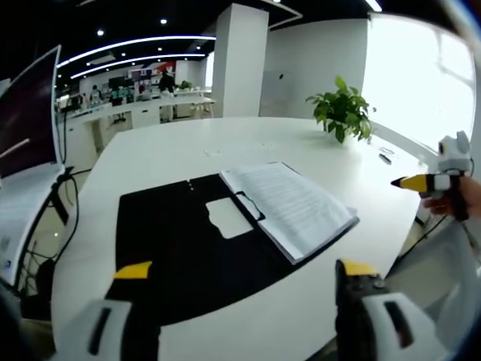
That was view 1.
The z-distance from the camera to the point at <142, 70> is 3572 mm.
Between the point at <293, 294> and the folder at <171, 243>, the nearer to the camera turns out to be the point at <293, 294>.
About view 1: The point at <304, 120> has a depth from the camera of 1348 mm.
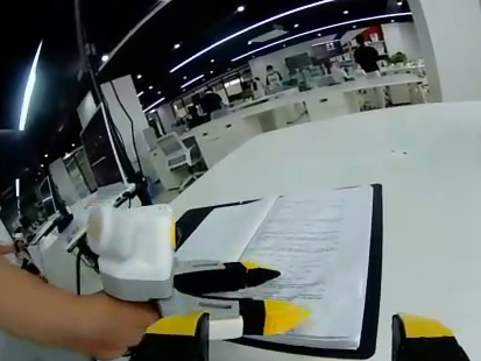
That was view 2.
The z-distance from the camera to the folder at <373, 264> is 237 mm.
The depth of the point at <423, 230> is 247 mm.
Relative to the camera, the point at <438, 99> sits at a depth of 1946 mm.
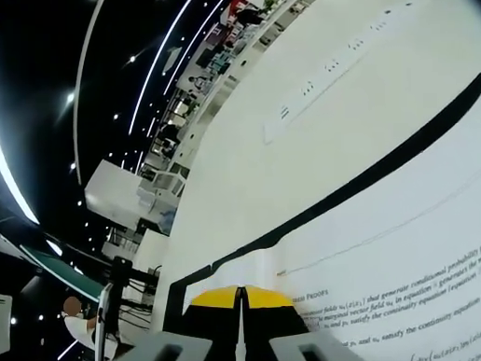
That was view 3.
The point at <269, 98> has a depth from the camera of 309 mm.
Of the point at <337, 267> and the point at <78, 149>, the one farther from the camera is the point at <78, 149>.
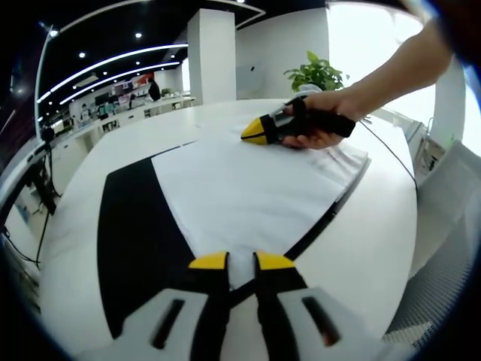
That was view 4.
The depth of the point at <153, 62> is 4369 mm.
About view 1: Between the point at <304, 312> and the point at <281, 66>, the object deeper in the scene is the point at <281, 66>.
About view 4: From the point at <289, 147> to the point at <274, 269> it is 237 mm.
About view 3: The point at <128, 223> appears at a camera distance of 3926 mm.
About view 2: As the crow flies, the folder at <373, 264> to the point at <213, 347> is 208 mm.
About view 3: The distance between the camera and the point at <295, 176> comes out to 155 mm.
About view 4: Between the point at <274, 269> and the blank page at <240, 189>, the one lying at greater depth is the blank page at <240, 189>.
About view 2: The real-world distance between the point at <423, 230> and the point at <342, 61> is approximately 5251 mm.
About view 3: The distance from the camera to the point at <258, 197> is 192 mm.
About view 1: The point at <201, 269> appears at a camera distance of 230 mm.
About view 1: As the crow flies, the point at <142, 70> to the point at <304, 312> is 5515 mm.
